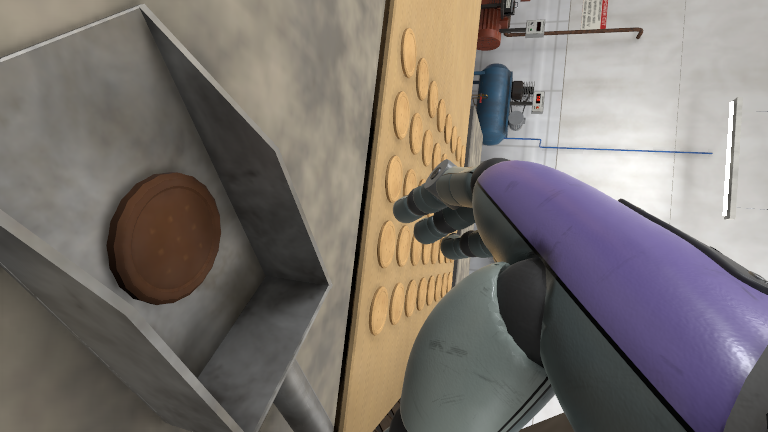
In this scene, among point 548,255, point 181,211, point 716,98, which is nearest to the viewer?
point 548,255

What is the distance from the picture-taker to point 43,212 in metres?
0.127

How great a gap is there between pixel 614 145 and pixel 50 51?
20.405 feet

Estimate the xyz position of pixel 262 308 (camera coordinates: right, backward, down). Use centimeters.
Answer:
(-6.6, -22.4, 5.0)

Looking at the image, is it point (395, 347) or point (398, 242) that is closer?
point (398, 242)

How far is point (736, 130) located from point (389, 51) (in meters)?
5.171

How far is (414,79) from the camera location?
0.525m

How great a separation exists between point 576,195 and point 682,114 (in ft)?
21.259

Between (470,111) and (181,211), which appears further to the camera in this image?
(470,111)

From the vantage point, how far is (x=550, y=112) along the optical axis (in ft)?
18.696

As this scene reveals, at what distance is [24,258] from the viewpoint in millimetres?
111

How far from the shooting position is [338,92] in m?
0.321

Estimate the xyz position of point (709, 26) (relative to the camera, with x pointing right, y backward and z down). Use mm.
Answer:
(4131, -5224, -2405)

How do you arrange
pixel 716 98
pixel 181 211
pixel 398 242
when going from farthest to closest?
pixel 716 98, pixel 398 242, pixel 181 211

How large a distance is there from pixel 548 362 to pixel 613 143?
6.218 metres

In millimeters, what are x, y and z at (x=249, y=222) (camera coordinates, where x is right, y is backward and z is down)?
(-70, -215, 3)

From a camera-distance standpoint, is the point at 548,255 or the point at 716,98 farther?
the point at 716,98

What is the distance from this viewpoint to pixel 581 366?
0.205 feet

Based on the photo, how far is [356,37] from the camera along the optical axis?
1.127 feet

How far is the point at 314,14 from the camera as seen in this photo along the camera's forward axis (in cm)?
27.6

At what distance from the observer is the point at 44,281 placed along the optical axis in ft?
0.384

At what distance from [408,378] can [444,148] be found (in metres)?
0.694

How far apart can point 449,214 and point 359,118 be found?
7.79 inches
